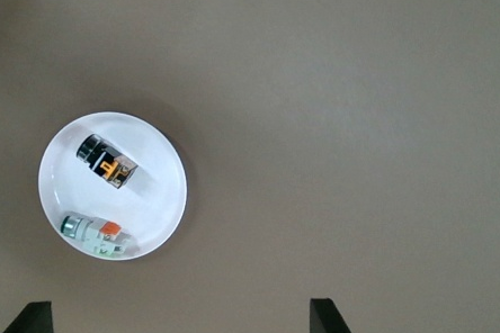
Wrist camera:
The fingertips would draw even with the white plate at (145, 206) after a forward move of 15 inches.
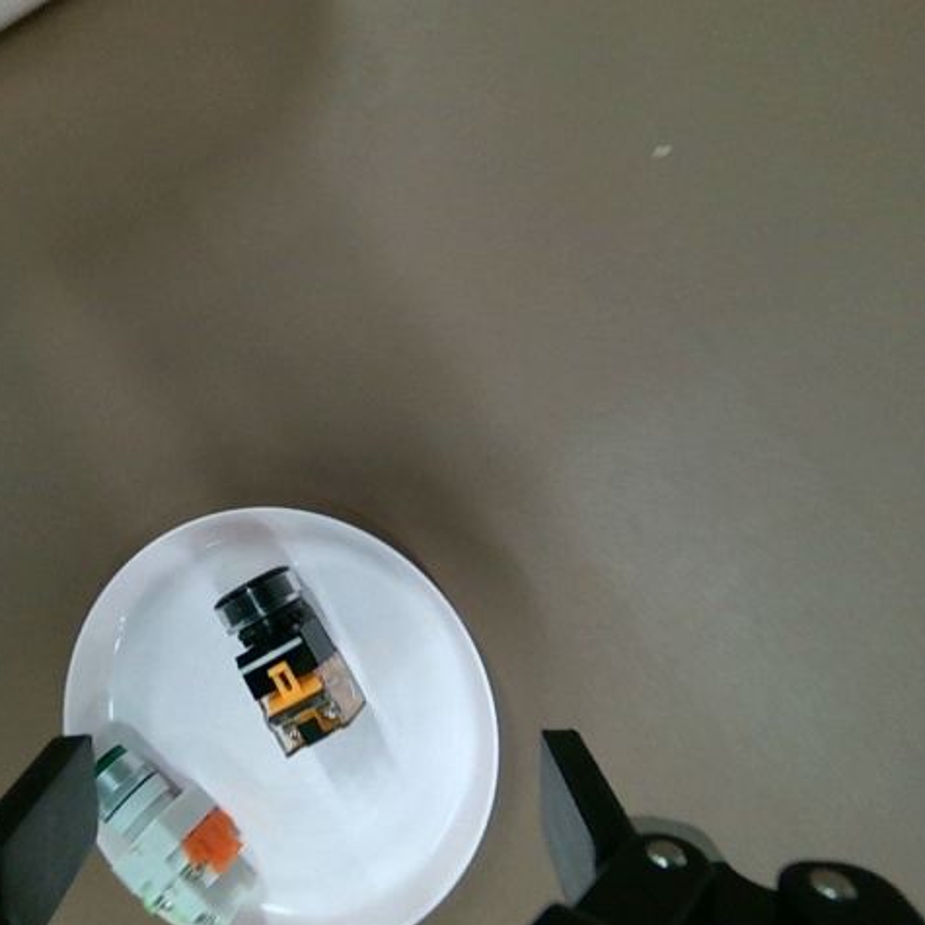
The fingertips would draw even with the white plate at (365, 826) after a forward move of 5 inches.
